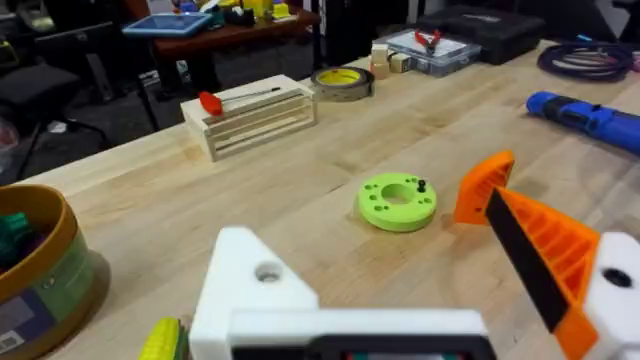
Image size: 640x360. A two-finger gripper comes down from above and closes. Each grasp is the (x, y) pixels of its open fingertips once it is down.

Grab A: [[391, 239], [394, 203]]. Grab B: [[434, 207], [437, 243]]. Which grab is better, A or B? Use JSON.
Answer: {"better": "A", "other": "finger_hits_object"}

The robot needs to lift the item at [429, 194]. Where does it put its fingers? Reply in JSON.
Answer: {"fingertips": [[394, 244], [395, 201]]}

